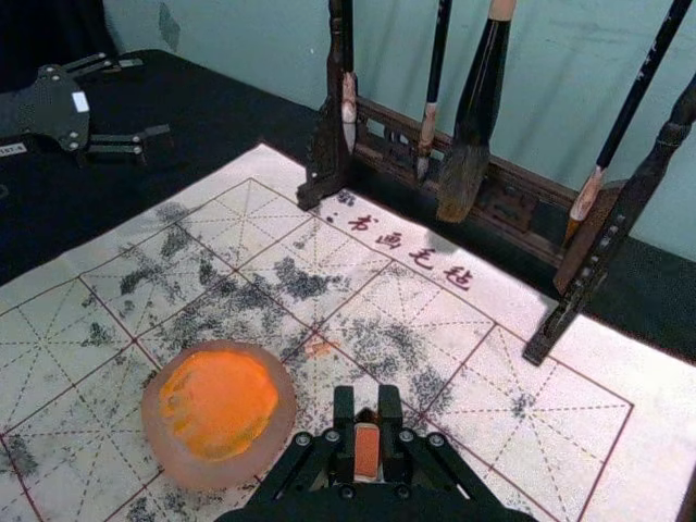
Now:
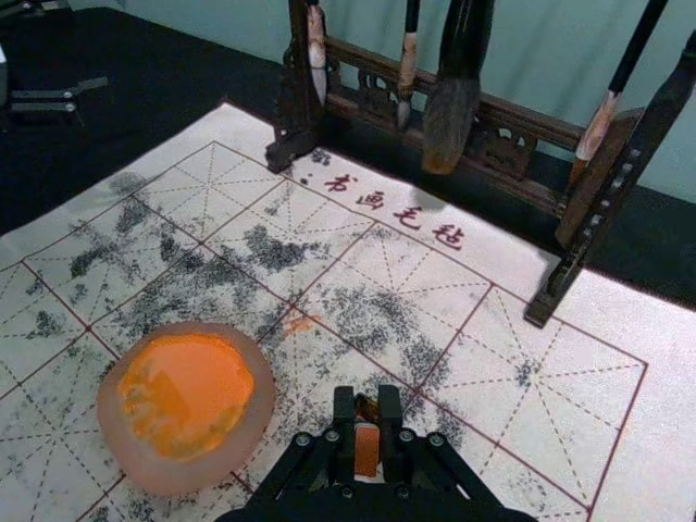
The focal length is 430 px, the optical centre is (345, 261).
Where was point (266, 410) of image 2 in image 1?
[288, 423]
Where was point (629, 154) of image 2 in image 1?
[614, 219]
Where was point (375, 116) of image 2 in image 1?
[397, 167]
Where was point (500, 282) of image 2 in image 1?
[503, 322]
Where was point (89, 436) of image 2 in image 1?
[132, 435]
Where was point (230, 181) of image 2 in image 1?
[263, 215]
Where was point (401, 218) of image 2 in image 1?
[416, 258]
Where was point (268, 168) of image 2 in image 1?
[298, 205]
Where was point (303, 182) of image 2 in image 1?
[329, 220]
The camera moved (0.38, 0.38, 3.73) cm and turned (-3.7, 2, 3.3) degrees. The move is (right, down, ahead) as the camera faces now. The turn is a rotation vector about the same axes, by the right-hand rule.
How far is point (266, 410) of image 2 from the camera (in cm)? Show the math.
Match in image 1: (288, 423)
Lens distortion: small
With the camera's turn undone = (288, 423) rotated by (3.7, -2, -3.3) degrees = (283, 396)
Shift in x = 283 − 266 = 17 px
Pixels from centre = 283 − 345 = -62 px
Depth = (focal length × move right − pixels from centre × move ahead) ÷ shift = (430 × 0.38 − (-62) × 3.73) ÷ 17 = (163.4 − (-231.26)) ÷ 17 = 394.66 ÷ 17 = 23.2 cm
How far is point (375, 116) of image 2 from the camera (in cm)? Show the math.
Match in image 1: (397, 167)
Lens distortion: small
With the camera's turn undone = (397, 167) rotated by (3.7, -2, -3.3) degrees = (376, 135)
Shift in y = 135 − 116 = 19 px
Pixels from centre = 135 − 261 = -126 px
Depth = (focal length × move down − pixels from centre × move ahead) ÷ shift = (430 × 0.38 − (-126) × 3.73) ÷ 19 = (163.4 − (-469.98)) ÷ 19 = 633.38 ÷ 19 = 33.3 cm
